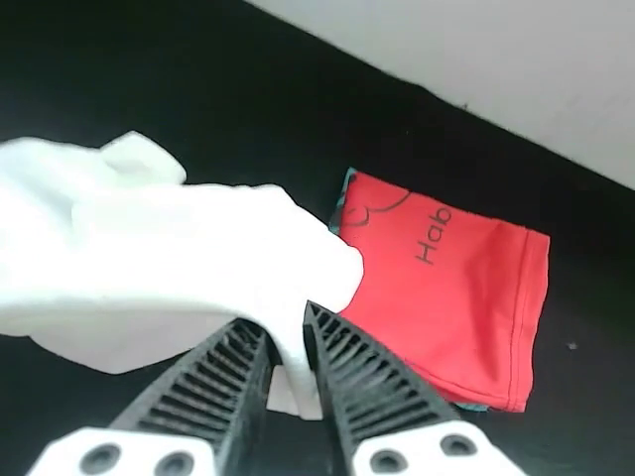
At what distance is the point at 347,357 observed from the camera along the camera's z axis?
0.10 meters

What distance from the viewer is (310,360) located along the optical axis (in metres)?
0.12

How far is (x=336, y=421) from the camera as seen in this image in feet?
0.28

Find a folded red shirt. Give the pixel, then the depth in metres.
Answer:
(445, 287), 0.342 metres

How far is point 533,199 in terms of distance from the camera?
17.34 inches

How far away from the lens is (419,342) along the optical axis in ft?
1.01

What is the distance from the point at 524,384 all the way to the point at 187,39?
390 mm

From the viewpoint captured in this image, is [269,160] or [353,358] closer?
[353,358]

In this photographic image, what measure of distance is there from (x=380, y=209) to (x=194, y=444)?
11.59 inches

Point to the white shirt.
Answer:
(170,258)

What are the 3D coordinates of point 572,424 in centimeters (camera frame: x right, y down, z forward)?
(20.9, 15.5, 36.3)

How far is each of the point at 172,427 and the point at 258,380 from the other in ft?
0.08

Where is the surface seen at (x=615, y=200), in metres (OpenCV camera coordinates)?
(0.314, -0.032, 0.470)

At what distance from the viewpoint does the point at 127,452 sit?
7.2 cm

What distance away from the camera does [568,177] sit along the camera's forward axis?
0.46 m

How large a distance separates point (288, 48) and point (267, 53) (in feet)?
0.07

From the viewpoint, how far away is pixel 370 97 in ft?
1.43

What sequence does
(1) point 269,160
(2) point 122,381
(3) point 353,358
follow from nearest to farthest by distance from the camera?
1. (3) point 353,358
2. (2) point 122,381
3. (1) point 269,160

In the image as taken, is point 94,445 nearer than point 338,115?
Yes
